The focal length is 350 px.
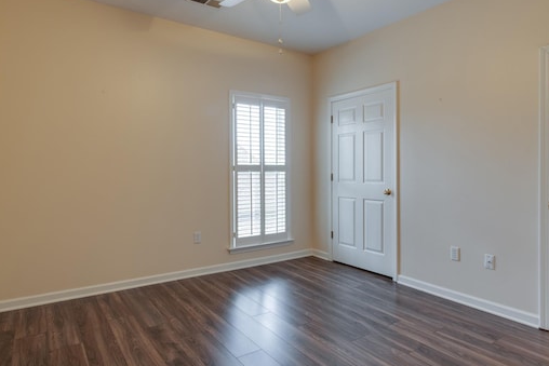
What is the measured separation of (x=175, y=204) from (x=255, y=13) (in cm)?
218

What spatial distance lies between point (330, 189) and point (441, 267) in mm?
1698

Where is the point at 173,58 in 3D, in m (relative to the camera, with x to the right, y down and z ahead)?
(-1.10, -1.36, 3.75)

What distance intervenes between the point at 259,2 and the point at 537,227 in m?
3.04

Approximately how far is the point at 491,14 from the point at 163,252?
3.83 meters

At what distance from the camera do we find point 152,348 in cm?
241

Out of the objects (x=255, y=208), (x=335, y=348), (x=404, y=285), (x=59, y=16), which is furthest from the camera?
(x=255, y=208)

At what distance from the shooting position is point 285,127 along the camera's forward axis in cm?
463

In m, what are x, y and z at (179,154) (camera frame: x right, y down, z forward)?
(-1.04, -0.31, 3.83)

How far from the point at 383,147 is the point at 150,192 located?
102 inches

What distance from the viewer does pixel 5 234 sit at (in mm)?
2969

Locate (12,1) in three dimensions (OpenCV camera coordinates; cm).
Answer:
(-225, -156, 292)

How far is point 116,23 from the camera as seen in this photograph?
341 centimetres

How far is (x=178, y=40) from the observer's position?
12.4 feet

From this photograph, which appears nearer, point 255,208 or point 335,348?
point 335,348

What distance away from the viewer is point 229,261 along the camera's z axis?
13.8 ft

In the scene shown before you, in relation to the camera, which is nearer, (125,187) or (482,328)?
(482,328)

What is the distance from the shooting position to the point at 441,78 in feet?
11.0

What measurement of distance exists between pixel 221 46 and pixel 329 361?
134 inches

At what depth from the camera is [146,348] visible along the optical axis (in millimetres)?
2405

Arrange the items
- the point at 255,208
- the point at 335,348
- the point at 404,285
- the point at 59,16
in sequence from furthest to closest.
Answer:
1. the point at 255,208
2. the point at 404,285
3. the point at 59,16
4. the point at 335,348

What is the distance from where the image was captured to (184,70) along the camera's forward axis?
382cm
